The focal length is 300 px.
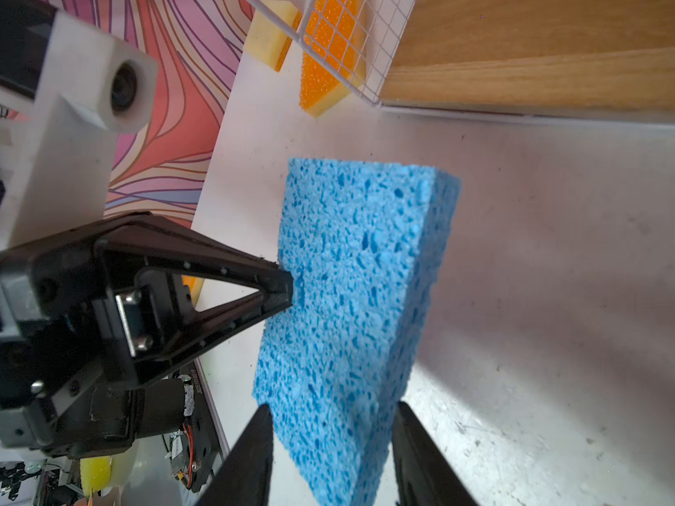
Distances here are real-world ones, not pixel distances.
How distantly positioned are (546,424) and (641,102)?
4.95 inches

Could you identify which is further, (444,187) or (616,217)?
(616,217)

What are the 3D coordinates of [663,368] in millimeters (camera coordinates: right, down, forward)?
(116, 39, 111)

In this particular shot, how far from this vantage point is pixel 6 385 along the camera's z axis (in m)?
0.097

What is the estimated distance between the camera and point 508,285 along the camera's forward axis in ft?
0.493

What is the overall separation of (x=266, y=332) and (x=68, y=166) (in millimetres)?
108

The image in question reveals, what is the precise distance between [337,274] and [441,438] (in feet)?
0.370

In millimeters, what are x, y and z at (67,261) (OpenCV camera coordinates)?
(-96, 3, 102)

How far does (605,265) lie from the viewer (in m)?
0.126

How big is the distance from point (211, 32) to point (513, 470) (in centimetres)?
67.7

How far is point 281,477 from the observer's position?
0.248 m

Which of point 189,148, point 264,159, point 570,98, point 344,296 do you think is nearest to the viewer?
point 344,296

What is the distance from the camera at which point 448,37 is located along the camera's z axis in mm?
185

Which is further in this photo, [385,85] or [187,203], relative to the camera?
[187,203]

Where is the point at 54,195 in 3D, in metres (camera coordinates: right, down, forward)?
(-0.114, -0.022, 0.115)

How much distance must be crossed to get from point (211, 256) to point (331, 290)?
0.057 metres

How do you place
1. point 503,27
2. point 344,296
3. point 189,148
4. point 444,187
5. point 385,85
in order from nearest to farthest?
point 444,187
point 344,296
point 503,27
point 385,85
point 189,148

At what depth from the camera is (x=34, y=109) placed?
10.0 centimetres

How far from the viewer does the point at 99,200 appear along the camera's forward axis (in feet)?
0.453

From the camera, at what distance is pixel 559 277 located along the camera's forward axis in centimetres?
13.6

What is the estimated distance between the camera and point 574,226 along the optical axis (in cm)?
13.6

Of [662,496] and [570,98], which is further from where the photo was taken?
[570,98]

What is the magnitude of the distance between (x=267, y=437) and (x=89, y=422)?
0.342 m
